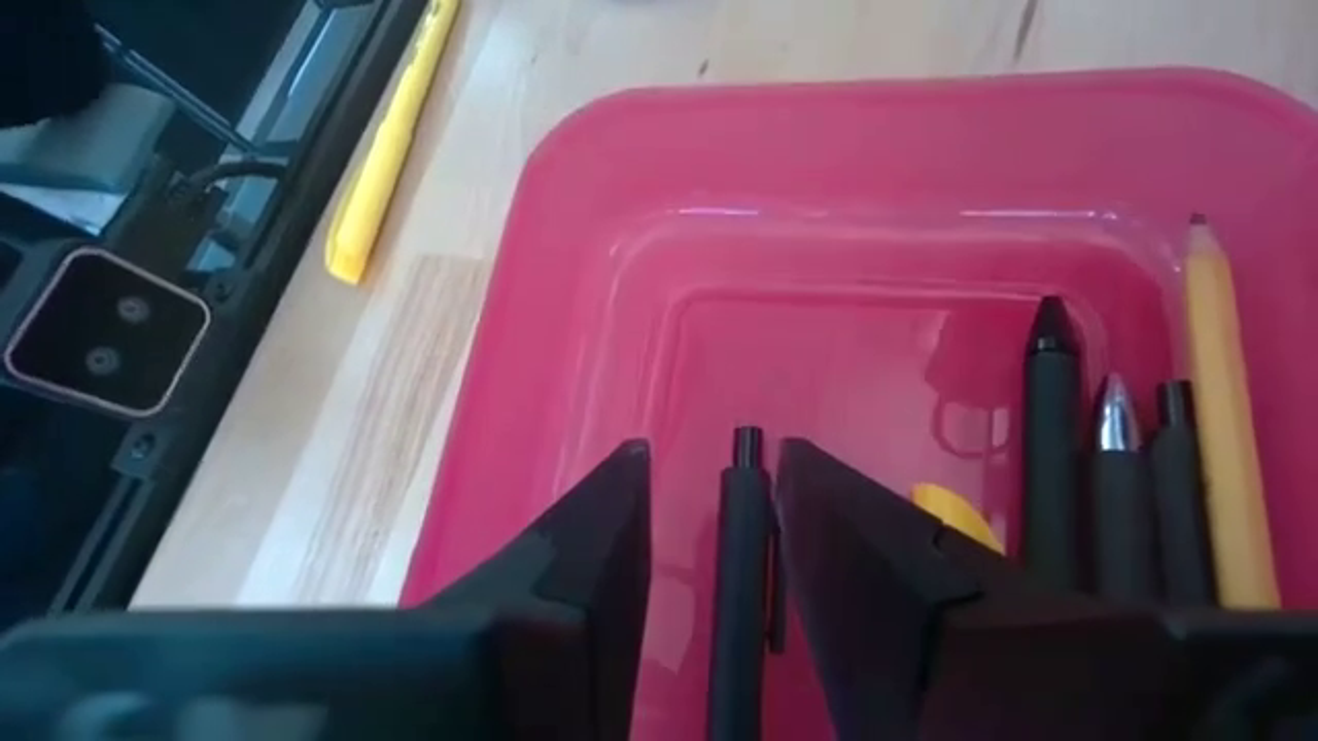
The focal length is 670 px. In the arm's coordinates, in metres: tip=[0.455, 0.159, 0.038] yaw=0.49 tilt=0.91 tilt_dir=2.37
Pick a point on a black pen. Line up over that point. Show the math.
Black pen: pixel (744, 540)
Spot straight below the gripper: (750, 514)
Offset right in the image ≈ -0.002 m
Offset up in the image ≈ -0.004 m
Image right, in the arm's axes = (cos(yaw), sin(yaw)) = (cos(0.49), sin(0.49)) = (0.882, 0.471)
Image up, in the arm's axes = (-sin(yaw), cos(yaw)) = (-0.471, 0.882)
Move = offset right * image right + offset up * image up = -0.002 * (0.882, 0.471) + (-0.004) * (-0.471, 0.882) = (0.000, -0.004) m
Target = tip + move = (0.455, 0.159) + (0.000, -0.004) = (0.455, 0.155) m
Length of the move = sqrt(0.000^2 + (-0.004)^2) = 0.004 m
Lined up before moving (within 0.02 m)? 0.004 < 0.02, so yes
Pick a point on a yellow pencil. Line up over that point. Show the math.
Yellow pencil: pixel (1220, 392)
Spot straight below the gripper: (750, 514)
Offset right in the image ≈ 0.079 m
Offset up in the image ≈ 0.014 m
Image right, in the arm's axes = (cos(yaw), sin(yaw)) = (cos(0.49), sin(0.49)) = (0.882, 0.471)
Image up, in the arm's axes = (-sin(yaw), cos(yaw)) = (-0.471, 0.882)
Move = offset right * image right + offset up * image up = 0.079 * (0.882, 0.471) + 0.014 * (-0.471, 0.882) = (0.063, 0.050) m
Target = tip + move = (0.455, 0.159) + (0.063, 0.050) = (0.518, 0.209) m
Length of the move = sqrt(0.063^2 + 0.050^2) = 0.080 m
Lined up before moving (within 0.02 m)? 0.080 >= 0.02, so no
